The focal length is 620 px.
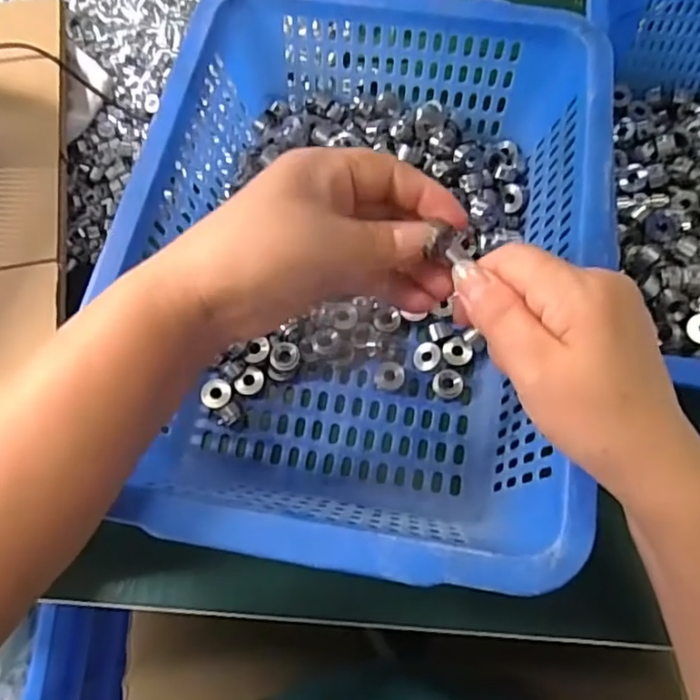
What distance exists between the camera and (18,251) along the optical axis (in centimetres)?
39.8

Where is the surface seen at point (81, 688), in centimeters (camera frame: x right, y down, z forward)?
(-32.7, 41.1, 77.0)

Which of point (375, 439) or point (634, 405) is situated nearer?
point (634, 405)

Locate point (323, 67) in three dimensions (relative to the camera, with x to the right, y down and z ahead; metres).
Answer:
(-0.020, -0.211, 0.451)

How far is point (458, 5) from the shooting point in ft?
1.320

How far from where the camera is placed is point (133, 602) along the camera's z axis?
0.384 m

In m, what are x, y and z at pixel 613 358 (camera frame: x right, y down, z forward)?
(0.103, 0.003, 0.242)

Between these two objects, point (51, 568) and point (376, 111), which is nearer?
point (51, 568)

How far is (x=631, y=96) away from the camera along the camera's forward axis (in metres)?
0.483

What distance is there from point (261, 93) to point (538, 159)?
0.689ft

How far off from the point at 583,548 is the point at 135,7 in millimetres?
528

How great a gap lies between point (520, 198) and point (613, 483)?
9.20 inches

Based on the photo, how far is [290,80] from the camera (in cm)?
46.2

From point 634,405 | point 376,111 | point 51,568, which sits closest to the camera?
point 634,405

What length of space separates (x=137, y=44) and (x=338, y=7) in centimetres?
18.9

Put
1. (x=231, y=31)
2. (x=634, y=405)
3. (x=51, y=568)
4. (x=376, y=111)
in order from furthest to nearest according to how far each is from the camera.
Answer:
1. (x=376, y=111)
2. (x=231, y=31)
3. (x=51, y=568)
4. (x=634, y=405)

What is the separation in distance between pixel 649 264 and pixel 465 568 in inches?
9.59

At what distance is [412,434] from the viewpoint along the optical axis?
41.2cm

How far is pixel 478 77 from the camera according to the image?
1.415 feet

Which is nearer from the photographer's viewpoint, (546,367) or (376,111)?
(546,367)

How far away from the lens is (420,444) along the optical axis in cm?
41.0

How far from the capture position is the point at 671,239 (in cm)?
40.2

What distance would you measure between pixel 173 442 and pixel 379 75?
0.976 ft
